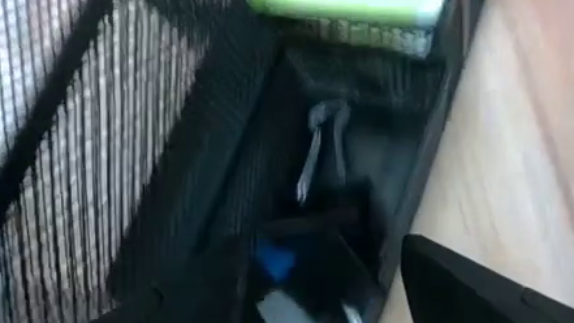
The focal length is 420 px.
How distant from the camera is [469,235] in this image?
13.0 cm

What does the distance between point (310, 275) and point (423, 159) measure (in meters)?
0.052

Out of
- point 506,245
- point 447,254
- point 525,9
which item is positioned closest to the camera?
point 447,254

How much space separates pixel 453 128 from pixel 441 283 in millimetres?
76

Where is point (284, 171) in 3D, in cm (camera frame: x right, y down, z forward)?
(-0.1, 0.4, 15.1)

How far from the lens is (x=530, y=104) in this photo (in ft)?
0.450

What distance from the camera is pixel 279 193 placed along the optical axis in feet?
0.491

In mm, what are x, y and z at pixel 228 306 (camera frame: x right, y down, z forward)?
(-12, 30, 85)

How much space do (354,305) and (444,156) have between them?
0.189 ft

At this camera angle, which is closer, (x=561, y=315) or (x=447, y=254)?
(x=561, y=315)

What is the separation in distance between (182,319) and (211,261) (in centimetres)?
2.5

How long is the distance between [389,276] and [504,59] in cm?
8.4

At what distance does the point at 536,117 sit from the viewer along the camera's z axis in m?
0.135

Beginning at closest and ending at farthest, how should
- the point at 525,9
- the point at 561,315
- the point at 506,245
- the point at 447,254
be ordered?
the point at 561,315 → the point at 447,254 → the point at 506,245 → the point at 525,9

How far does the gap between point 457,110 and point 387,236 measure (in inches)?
1.99

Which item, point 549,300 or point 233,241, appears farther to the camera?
point 233,241

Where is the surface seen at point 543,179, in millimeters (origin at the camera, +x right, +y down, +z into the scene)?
(79, 5, 128)

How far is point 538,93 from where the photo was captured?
138mm

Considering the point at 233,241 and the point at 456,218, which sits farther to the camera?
the point at 456,218

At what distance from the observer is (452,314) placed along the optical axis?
0.256 ft

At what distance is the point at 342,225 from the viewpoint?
0.136 m

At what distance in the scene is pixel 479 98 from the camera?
0.144 m

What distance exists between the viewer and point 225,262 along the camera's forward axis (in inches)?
3.41
